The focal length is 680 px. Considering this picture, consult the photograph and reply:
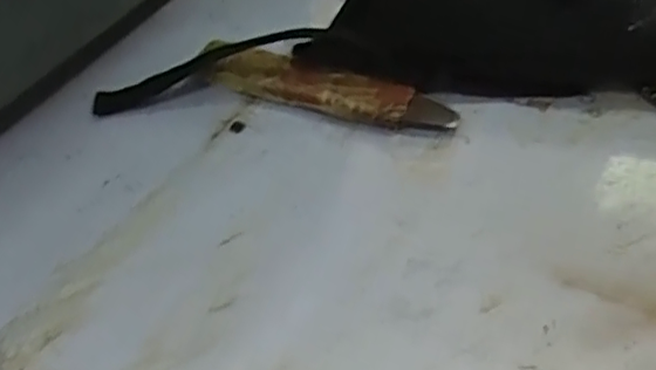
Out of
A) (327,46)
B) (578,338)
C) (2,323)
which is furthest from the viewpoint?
(327,46)

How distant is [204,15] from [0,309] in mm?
271

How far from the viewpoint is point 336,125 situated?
0.435 metres

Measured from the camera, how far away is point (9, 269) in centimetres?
38.1

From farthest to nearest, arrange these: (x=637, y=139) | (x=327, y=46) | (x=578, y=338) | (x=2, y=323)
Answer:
(x=327, y=46) > (x=637, y=139) > (x=2, y=323) > (x=578, y=338)

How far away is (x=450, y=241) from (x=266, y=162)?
0.126 m

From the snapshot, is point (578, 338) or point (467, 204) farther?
point (467, 204)

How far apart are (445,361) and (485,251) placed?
0.221 ft

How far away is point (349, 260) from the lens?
37.0 centimetres

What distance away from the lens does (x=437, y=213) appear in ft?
1.243

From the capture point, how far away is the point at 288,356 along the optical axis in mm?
334

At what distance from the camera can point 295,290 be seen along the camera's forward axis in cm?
36.1

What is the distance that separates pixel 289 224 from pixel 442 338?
111mm

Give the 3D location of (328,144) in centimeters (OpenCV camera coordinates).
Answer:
(0.0, -2.5, 42.6)

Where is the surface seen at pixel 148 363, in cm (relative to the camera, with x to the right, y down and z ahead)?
(-8.9, 8.9, 33.7)

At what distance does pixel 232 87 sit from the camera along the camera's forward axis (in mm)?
462

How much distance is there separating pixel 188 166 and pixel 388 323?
0.171m

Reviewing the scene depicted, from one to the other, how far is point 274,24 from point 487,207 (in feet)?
0.772

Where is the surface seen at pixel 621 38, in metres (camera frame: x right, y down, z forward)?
(0.177, -0.089, 0.409)

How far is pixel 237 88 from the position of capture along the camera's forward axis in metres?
0.461

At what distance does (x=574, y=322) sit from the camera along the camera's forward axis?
0.329 metres

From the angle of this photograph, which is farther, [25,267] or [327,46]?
[327,46]

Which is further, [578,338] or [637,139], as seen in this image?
[637,139]
